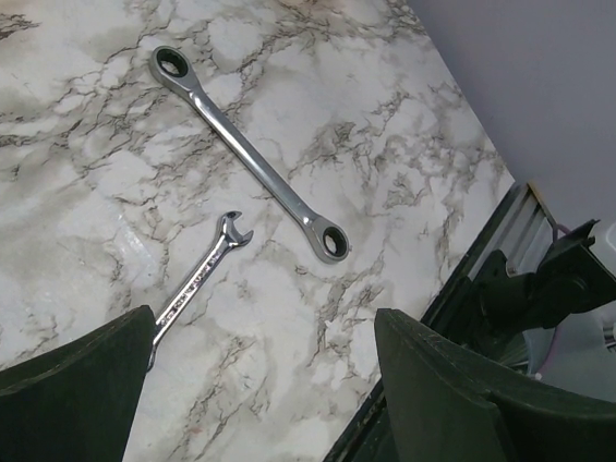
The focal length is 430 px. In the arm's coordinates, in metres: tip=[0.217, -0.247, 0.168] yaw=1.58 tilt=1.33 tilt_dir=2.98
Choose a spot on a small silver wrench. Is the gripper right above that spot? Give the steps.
Small silver wrench: pixel (201, 278)
Spot straight below the gripper: (136, 375)
Offset right in the image ≈ 0.035 m
Offset up in the image ≈ 0.071 m
Image right, in the arm's axes = (cos(yaw), sin(yaw)) = (cos(1.58), sin(1.58)) = (-0.009, 1.000)
Image up, in the arm's axes = (-sin(yaw), cos(yaw)) = (-1.000, -0.009)
Move = offset right × image right + offset up × image up = 0.035 × (-0.009, 1.000) + 0.071 × (-1.000, -0.009) = (-0.071, 0.034) m
Goal = tip + move = (0.217, -0.247) + (-0.071, 0.034) = (0.146, -0.213) m
Length of the move = √((-0.071)² + 0.034²) = 0.079 m
Lined up (within 0.02 m)? 0.079 ≥ 0.02, so no
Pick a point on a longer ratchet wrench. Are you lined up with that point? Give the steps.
Longer ratchet wrench: pixel (250, 153)
Spot straight below the gripper: (136, 375)
Offset right in the image ≈ 0.066 m
Offset up in the image ≈ 0.189 m
Image right, in the arm's axes = (cos(yaw), sin(yaw)) = (cos(1.58), sin(1.58)) = (-0.009, 1.000)
Image up, in the arm's axes = (-sin(yaw), cos(yaw)) = (-1.000, -0.009)
Move = offset right × image right + offset up × image up = 0.066 × (-0.009, 1.000) + 0.189 × (-1.000, -0.009) = (-0.190, 0.064) m
Goal = tip + move = (0.217, -0.247) + (-0.190, 0.064) = (0.027, -0.183) m
Length of the move = √((-0.190)² + 0.064²) = 0.200 m
Lined up (within 0.02 m)? 0.200 ≥ 0.02, so no
